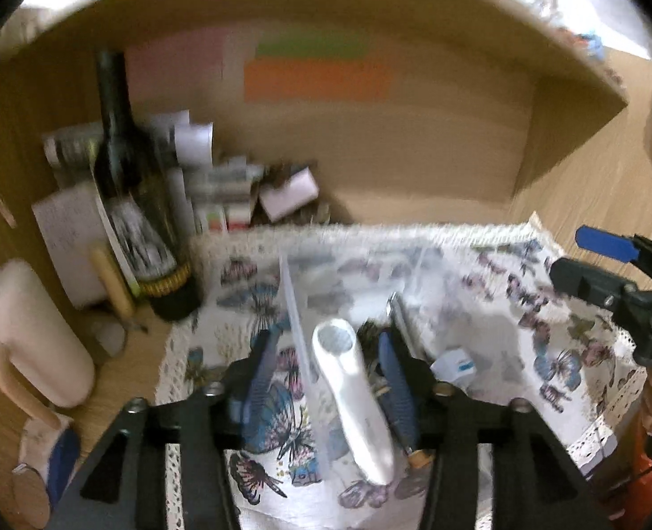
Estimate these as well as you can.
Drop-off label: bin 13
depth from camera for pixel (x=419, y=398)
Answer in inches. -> About 3.0 inches
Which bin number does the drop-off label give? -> The drop-off label gives bin 13.
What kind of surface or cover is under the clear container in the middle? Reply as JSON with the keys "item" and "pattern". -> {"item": "cloth with lace edging", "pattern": "butterflies"}
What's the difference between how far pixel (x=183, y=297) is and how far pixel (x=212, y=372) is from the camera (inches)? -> About 1.6 inches
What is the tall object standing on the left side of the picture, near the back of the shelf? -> It is a dark glass bottle with a label.
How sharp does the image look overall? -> Soft and slightly blurry
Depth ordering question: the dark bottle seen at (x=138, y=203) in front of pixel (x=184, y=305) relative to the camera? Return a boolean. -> True
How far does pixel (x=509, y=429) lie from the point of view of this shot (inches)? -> About 2.2 inches
